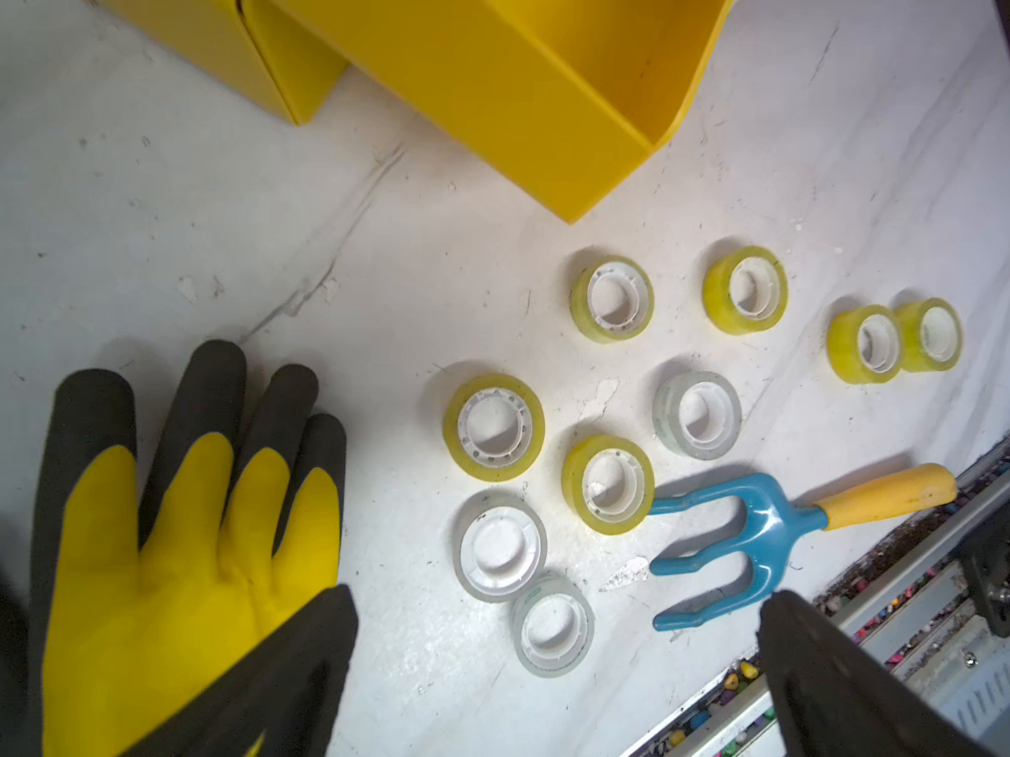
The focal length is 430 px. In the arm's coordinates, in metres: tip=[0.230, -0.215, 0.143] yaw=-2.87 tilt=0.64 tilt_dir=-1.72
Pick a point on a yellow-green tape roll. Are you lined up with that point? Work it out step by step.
Yellow-green tape roll: pixel (608, 471)
Where the gripper would land if lowered vertically: (493, 510)
Offset right in the picture: about 0.064 m
Offset up in the picture: about 0.014 m
Picture right, in the arm's axes = (cos(yaw), sin(yaw)) = (cos(-2.87), sin(-2.87)) = (-0.963, -0.268)
Picture up, in the arm's axes = (-sin(yaw), cos(yaw)) = (0.268, -0.963)
Move = offset right * picture right + offset up * picture up = 0.064 * (-0.963, -0.268) + 0.014 * (0.268, -0.963) = (-0.058, -0.031) m
Goal = tip + move = (0.230, -0.215) + (-0.058, -0.031) = (0.172, -0.246) m
Length of the move = sqrt((-0.058)^2 + (-0.031)^2) = 0.066 m
Lined up (within 0.02 m)? 0.066 >= 0.02, so no
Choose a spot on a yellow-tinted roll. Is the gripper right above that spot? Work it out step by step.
Yellow-tinted roll: pixel (928, 322)
Where the gripper would land if lowered vertically: (493, 510)
Offset right in the picture: about 0.305 m
Offset up in the picture: about 0.105 m
Picture right, in the arm's axes = (cos(yaw), sin(yaw)) = (cos(-2.87), sin(-2.87)) = (-0.963, -0.268)
Picture up, in the arm's axes = (-sin(yaw), cos(yaw)) = (0.268, -0.963)
Move = offset right * picture right + offset up * picture up = 0.305 * (-0.963, -0.268) + 0.105 * (0.268, -0.963) = (-0.266, -0.183) m
Goal = tip + move = (0.230, -0.215) + (-0.266, -0.183) = (-0.036, -0.398) m
Length of the move = sqrt((-0.266)^2 + (-0.183)^2) = 0.323 m
Lined up (within 0.02 m)? 0.323 >= 0.02, so no
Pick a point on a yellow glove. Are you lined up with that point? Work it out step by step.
Yellow glove: pixel (166, 579)
Where the gripper would land if lowered vertically: (493, 510)
Offset right in the picture: about -0.122 m
Offset up in the picture: about -0.013 m
Picture right, in the arm's axes = (cos(yaw), sin(yaw)) = (cos(-2.87), sin(-2.87)) = (-0.963, -0.268)
Picture up, in the arm's axes = (-sin(yaw), cos(yaw)) = (0.268, -0.963)
Move = offset right * picture right + offset up * picture up = -0.122 * (-0.963, -0.268) + (-0.013) * (0.268, -0.963) = (0.114, 0.045) m
Goal = tip + move = (0.230, -0.215) + (0.114, 0.045) = (0.344, -0.170) m
Length of the move = sqrt(0.114^2 + 0.045^2) = 0.123 m
Lined up (within 0.02 m)? 0.123 >= 0.02, so no
